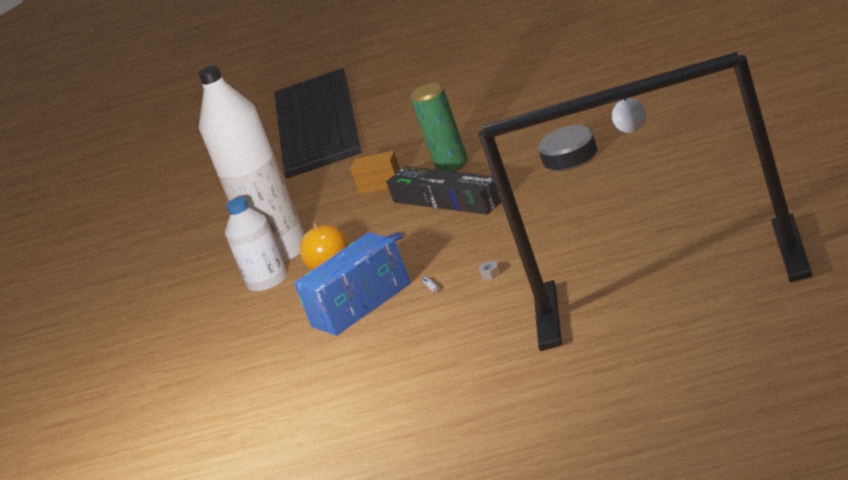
What's the distance to the nut at pixel (x=489, y=270) from the camera position?
=> ~3.00 metres
how far the nut at pixel (x=489, y=270) from the bottle at pixel (x=253, y=246)
=> ~0.38 metres
What's the distance between the point at (x=488, y=175) and the can at pixel (x=439, y=127)?
=> ~0.15 metres
the depth at the point at (x=96, y=405)?
=> ~3.05 metres
Can you tell how far the point at (x=539, y=296) is from the camera?
=> ~2.84 metres
Need depth of the can at pixel (x=439, y=127) from the camera.
=> ~3.31 metres
Measure the point at (x=630, y=411) to the point at (x=236, y=127), straight line.
=> ~0.85 metres
